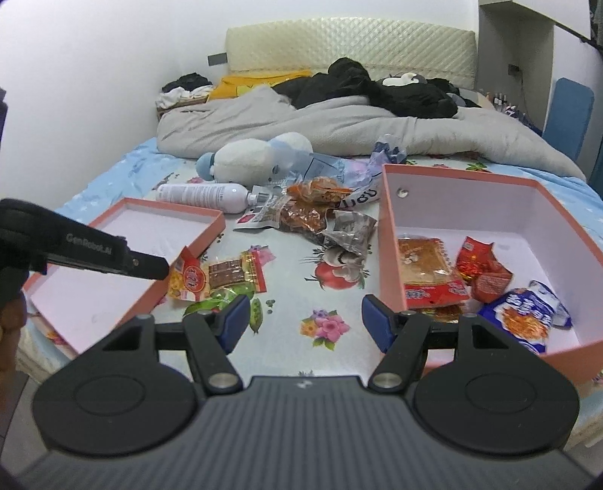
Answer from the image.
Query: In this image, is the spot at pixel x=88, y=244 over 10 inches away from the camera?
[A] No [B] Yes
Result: [A]
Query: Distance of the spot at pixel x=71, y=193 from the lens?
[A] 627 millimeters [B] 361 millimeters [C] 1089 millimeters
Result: [C]
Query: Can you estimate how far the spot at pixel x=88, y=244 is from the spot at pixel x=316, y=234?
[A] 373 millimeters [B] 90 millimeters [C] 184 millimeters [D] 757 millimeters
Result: [A]
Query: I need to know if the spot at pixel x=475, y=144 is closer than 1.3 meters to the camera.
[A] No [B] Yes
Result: [B]
